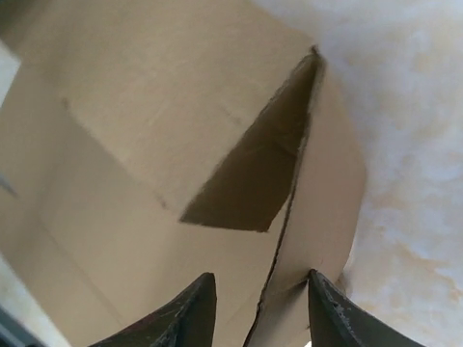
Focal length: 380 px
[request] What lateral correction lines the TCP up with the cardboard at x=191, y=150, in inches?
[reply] 0.7 inches left.
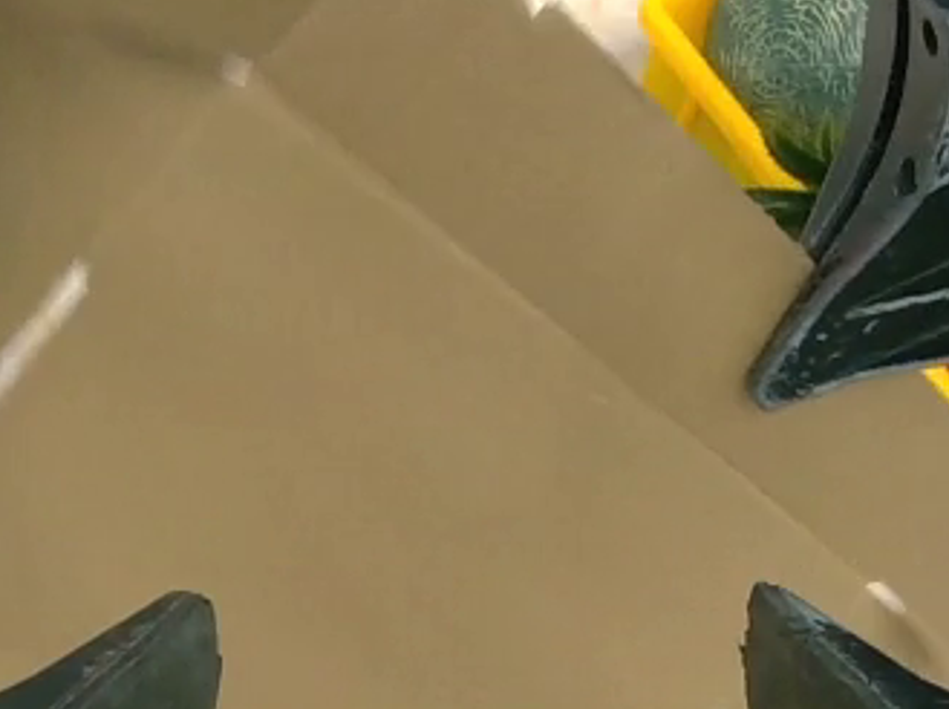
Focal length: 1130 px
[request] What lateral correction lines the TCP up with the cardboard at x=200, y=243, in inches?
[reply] 2.5 inches left.
